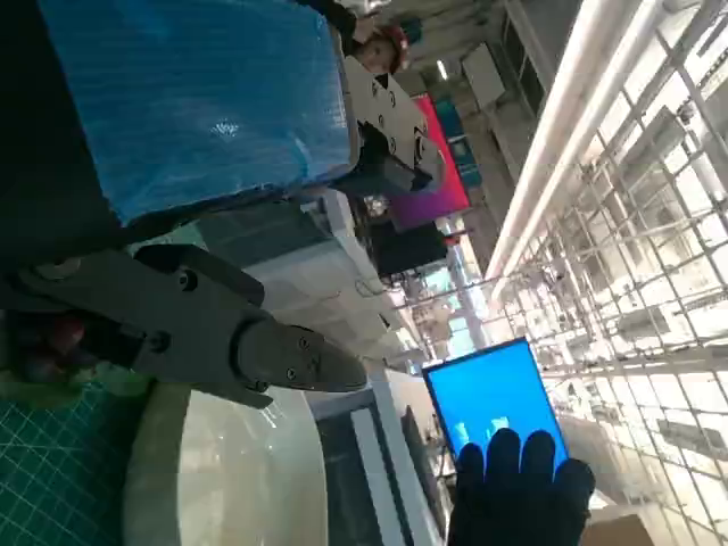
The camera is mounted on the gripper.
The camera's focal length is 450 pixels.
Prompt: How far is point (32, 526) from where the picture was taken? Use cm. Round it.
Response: Approximately 20 cm

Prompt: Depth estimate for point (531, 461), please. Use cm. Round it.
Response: Approximately 34 cm

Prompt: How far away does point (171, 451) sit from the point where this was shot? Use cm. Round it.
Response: Approximately 23 cm

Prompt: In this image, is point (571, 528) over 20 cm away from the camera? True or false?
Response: True

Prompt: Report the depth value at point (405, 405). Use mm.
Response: Approximately 1455 mm

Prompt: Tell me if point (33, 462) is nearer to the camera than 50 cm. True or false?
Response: True

